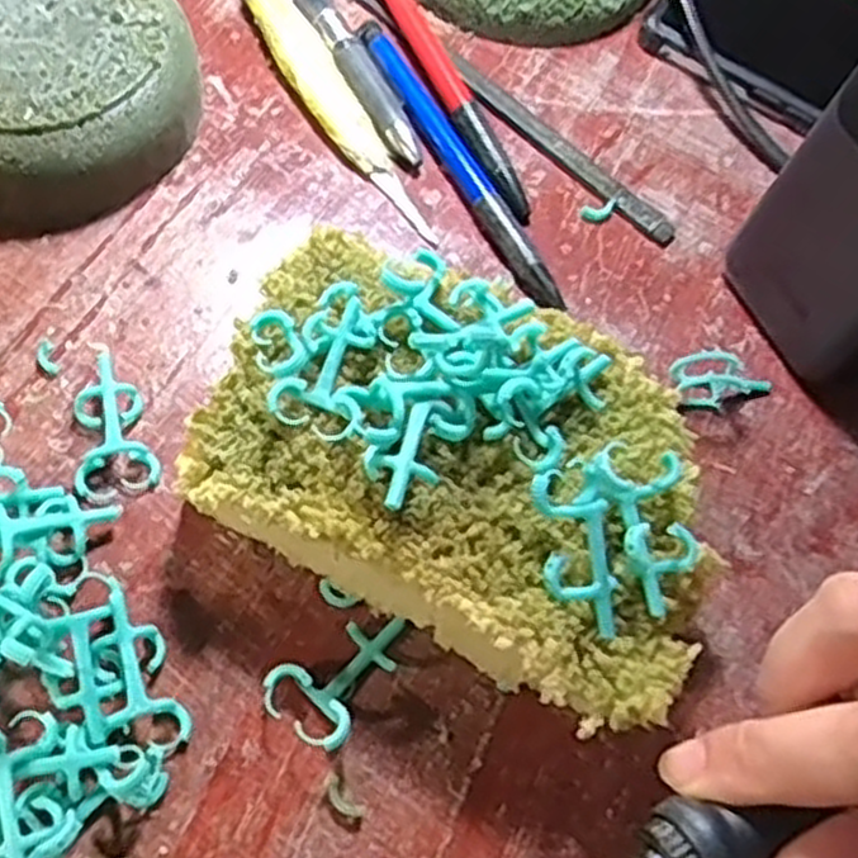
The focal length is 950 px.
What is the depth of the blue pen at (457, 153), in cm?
33.4
